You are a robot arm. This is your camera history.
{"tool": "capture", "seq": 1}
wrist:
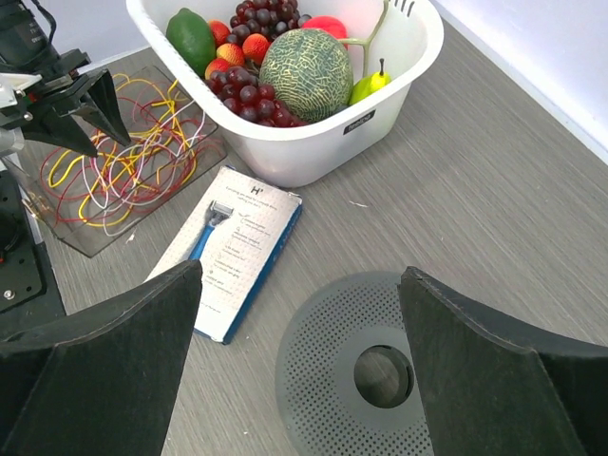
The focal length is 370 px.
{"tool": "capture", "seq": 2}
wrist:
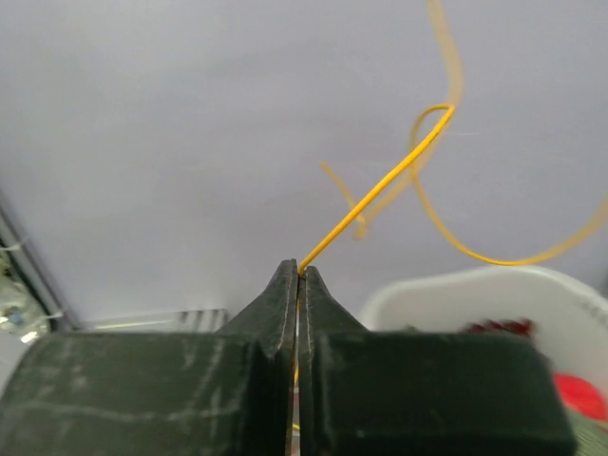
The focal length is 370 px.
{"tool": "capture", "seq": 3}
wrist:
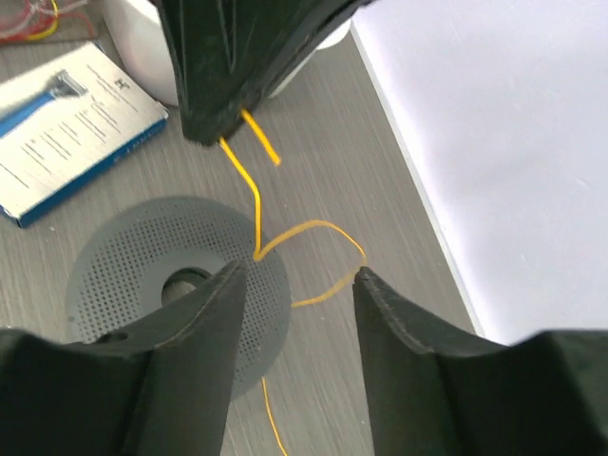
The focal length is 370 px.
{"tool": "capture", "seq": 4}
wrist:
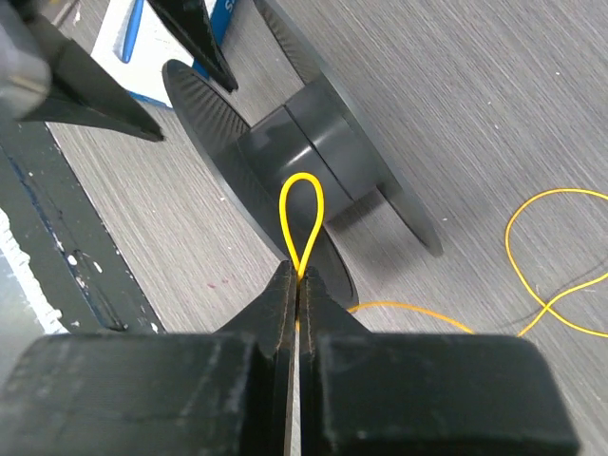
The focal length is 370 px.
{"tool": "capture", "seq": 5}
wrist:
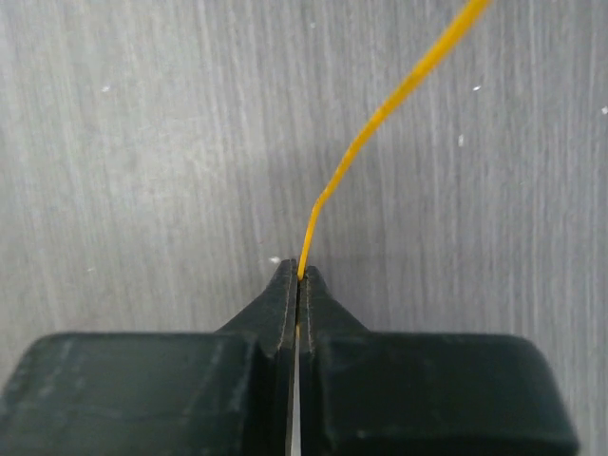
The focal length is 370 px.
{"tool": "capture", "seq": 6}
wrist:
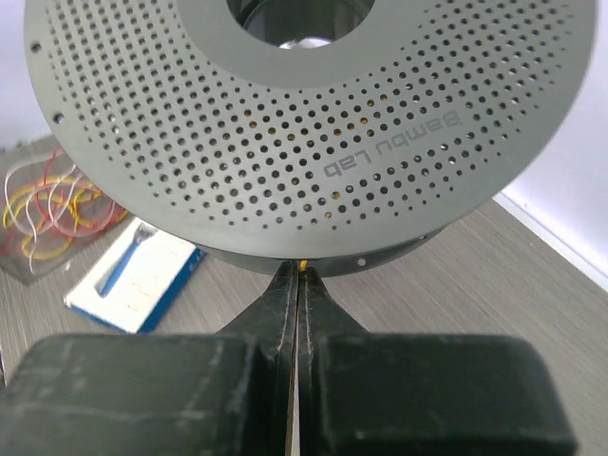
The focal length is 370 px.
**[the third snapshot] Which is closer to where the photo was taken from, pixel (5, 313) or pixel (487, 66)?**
Pixel (5, 313).

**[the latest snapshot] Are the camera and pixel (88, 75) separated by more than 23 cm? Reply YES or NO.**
NO.

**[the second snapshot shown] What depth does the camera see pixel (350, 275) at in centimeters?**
65.6 cm.

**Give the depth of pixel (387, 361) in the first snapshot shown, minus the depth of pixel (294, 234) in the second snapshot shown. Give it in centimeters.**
-20.6 cm.

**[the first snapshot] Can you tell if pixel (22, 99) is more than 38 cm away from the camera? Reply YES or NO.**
NO.

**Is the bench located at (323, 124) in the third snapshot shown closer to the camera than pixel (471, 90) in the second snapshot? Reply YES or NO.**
NO.

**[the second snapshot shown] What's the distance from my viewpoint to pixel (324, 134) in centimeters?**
52.3 cm.

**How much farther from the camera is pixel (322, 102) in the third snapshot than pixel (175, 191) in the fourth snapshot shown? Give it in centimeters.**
22.0 cm.

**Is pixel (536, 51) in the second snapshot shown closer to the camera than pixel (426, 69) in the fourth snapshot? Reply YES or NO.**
NO.

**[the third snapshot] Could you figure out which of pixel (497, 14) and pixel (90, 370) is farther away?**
Pixel (497, 14).

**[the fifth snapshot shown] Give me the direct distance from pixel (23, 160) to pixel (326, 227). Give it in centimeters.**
11.9 cm.

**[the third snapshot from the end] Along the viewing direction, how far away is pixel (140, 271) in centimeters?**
39.1 cm.

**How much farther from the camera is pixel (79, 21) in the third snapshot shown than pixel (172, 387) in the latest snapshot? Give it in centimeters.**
41.2 cm.

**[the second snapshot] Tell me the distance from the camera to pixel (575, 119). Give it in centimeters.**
51.9 cm.

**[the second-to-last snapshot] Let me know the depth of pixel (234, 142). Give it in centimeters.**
14.6 cm.

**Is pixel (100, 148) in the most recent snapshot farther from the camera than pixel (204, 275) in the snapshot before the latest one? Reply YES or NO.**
NO.

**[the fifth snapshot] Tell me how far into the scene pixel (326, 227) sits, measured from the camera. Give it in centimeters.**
15.3 cm.

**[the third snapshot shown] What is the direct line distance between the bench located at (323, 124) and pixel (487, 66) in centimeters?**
25.7 cm.

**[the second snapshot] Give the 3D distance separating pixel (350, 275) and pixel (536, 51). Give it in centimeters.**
42.0 cm.

